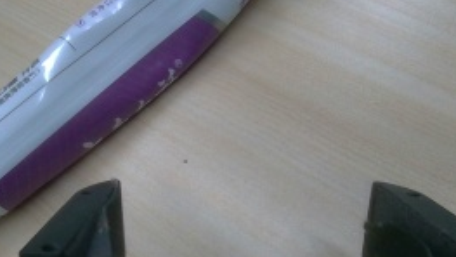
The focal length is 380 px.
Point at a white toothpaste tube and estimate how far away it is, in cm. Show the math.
Pixel: (129, 47)
Edges: (43, 54), (109, 132)
Span in the image = √((109 − 43)² + (132 − 54)²) = 102 px
Physical span ≈ 3.5 cm
Distance = focal length × physical span / span in the image = 380 × 3.5 / 102 = 13.0 cm
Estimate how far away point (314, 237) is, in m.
0.13
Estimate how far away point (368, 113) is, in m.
0.15
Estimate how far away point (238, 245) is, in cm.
12.9
